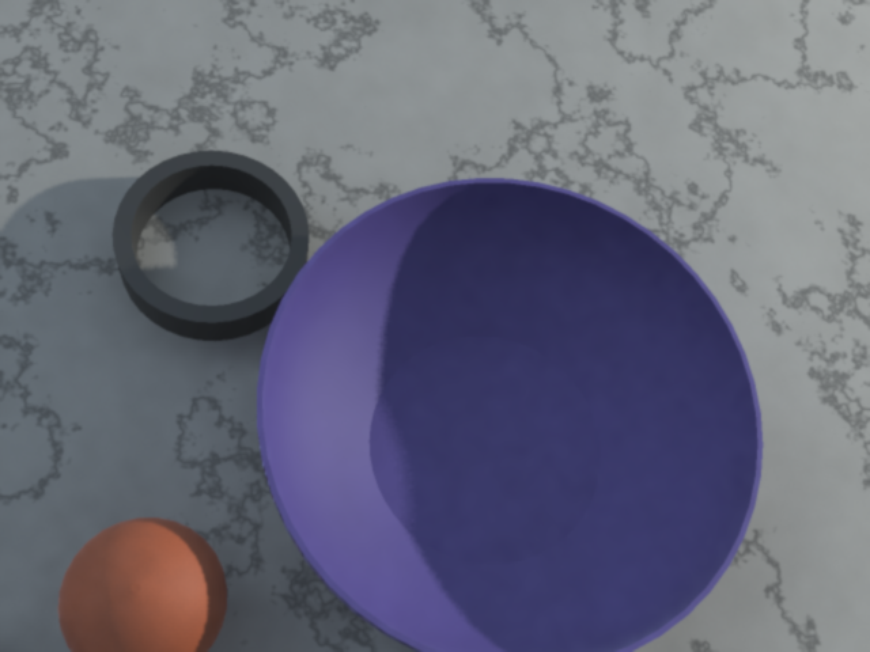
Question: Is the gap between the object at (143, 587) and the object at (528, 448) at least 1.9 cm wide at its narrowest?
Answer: yep

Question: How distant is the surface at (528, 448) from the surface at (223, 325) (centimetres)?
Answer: 15.8

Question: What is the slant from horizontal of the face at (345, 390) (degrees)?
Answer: 31

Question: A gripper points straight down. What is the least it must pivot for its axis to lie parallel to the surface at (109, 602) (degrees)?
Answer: 69

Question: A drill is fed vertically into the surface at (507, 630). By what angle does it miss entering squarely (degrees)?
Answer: 45

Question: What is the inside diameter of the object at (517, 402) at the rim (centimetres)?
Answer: 21.6

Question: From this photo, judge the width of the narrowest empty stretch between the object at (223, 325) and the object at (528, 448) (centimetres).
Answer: 2.2

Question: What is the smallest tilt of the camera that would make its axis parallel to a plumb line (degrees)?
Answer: 24

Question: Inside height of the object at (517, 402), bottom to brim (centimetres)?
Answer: 6.7

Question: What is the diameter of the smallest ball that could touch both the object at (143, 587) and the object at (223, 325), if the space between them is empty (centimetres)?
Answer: 9.5

